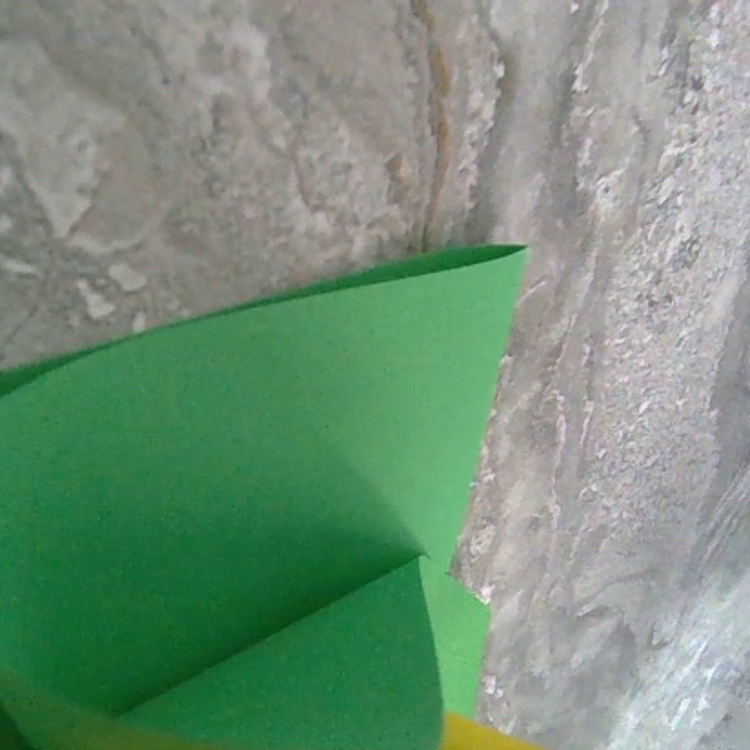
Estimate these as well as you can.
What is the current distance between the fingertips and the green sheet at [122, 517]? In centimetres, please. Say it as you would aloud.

Four centimetres

